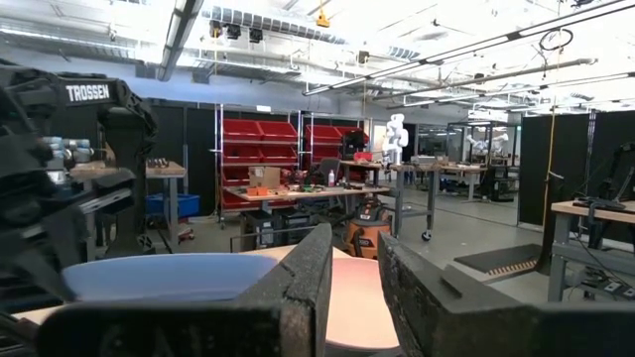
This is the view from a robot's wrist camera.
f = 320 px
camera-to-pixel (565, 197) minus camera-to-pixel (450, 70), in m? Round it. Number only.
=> -2.1
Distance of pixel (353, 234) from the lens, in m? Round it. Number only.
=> 3.0
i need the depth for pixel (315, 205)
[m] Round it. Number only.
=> 3.5
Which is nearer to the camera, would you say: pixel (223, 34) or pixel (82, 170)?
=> pixel (82, 170)
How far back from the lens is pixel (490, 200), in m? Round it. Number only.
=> 5.6
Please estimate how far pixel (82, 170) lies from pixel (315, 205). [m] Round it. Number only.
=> 2.1
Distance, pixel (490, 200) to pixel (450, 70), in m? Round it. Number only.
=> 2.4
